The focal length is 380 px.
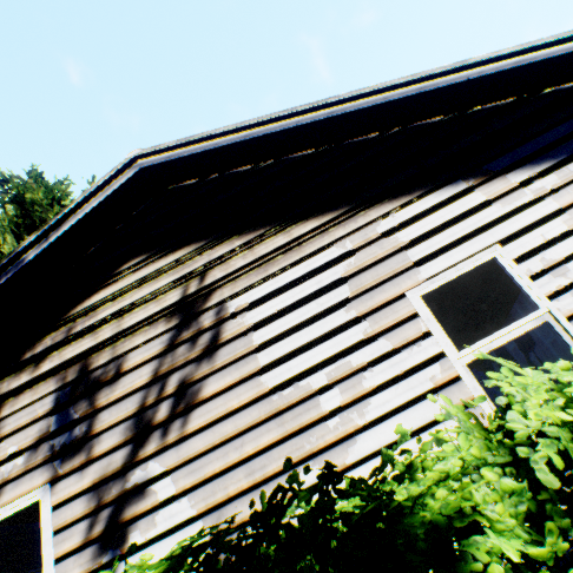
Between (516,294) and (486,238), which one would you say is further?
(516,294)

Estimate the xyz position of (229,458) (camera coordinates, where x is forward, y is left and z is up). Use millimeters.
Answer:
(3477, 508, -1562)

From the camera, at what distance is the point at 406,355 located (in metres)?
3.37

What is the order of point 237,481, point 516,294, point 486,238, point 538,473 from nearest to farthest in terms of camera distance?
point 538,473, point 237,481, point 486,238, point 516,294

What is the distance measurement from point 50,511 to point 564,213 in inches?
225

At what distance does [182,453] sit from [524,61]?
17.3 feet

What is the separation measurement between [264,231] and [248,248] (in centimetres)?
28

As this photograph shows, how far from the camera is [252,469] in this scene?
11.0ft

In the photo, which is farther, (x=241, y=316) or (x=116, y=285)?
(x=116, y=285)

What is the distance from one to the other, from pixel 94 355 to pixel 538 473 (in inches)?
175

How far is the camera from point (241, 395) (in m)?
3.71

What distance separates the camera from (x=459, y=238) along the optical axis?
3711mm

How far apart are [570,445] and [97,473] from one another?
13.2 feet

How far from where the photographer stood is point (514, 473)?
142cm

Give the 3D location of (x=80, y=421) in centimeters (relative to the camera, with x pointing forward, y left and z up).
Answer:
(416, 213, -142)

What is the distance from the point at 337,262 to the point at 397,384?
56.6 inches

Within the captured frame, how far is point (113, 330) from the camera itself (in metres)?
4.57

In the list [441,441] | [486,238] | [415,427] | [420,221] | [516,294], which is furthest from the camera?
[516,294]

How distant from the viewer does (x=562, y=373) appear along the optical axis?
1.45 metres

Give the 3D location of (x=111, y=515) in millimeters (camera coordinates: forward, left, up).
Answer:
(3593, 1582, -2098)

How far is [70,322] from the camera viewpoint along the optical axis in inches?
190

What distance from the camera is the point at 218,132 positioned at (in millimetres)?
4652

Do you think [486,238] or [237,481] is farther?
[486,238]
